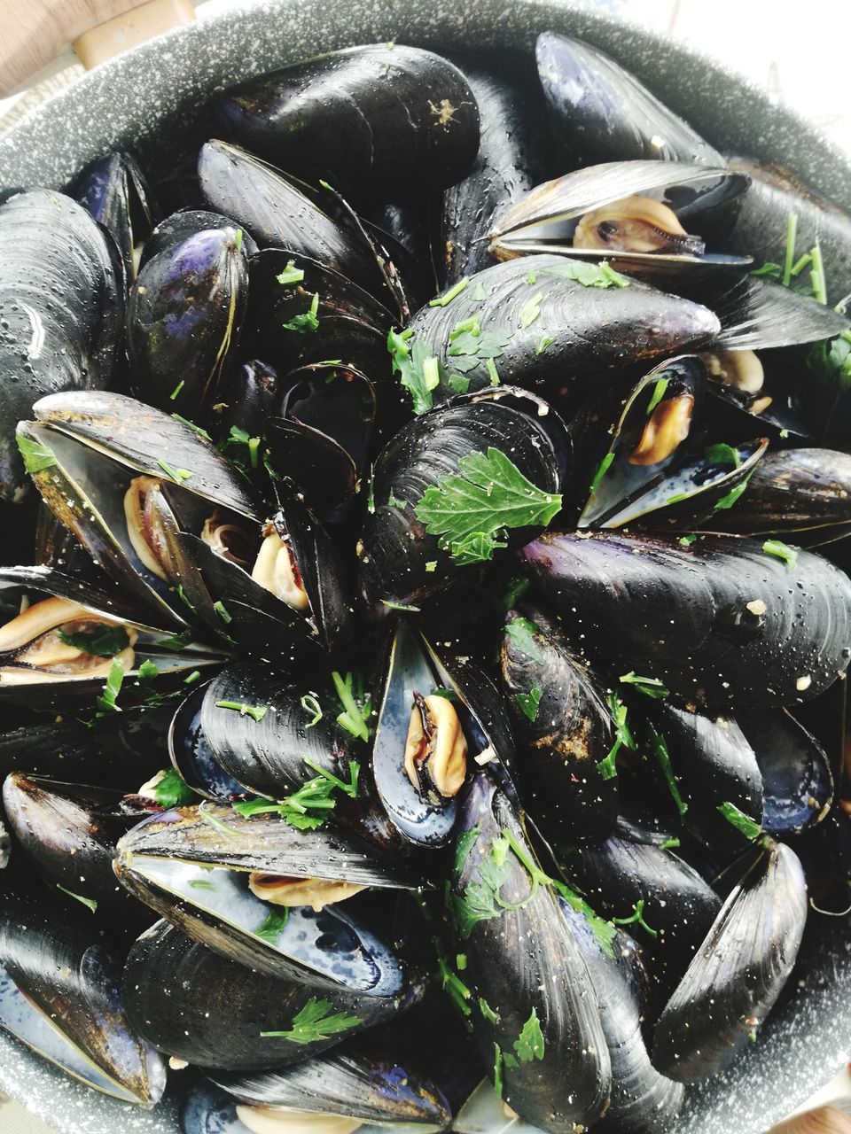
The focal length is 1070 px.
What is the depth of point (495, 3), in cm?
24.3
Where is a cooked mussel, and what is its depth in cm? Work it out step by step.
Location: (554, 328)
Edge pixels: (406, 341), (717, 321)
Apparent size = sqrt((717 - 406)^2 + (341 - 321)^2) = 312 px
True size ≈ 6.4 cm
Distance from the camera = focal length * true size / apparent size = 1070 * 6.4 / 312 = 21.9 cm
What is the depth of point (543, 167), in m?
0.252
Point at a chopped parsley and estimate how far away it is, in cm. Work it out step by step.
Location: (482, 505)
Edge pixels: (421, 522), (559, 496)
Apparent size = sqrt((559 - 421)^2 + (522 - 496)^2) = 140 px
True size ≈ 2.8 cm
Distance from the camera = focal length * true size / apparent size = 1070 * 2.8 / 140 = 21.4 cm
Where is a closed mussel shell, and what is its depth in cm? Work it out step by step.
Location: (235, 1006)
Edge pixels: (124, 985), (392, 1017)
Apparent size = sqrt((392 - 124)^2 + (1017 - 985)^2) = 270 px
True size ≈ 5.5 cm
Distance from the camera = focal length * true size / apparent size = 1070 * 5.5 / 270 = 21.8 cm
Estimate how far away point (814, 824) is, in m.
0.243
